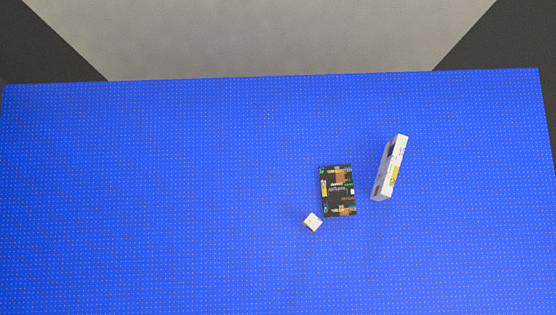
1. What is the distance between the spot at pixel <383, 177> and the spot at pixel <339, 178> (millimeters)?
84 mm
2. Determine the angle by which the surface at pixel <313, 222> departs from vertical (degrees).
90 degrees
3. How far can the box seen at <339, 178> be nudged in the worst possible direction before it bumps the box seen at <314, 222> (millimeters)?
14 mm
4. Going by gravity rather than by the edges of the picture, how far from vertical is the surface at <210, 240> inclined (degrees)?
90 degrees
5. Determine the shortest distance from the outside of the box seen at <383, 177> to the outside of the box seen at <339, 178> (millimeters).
30 mm
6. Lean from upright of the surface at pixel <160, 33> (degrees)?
0 degrees
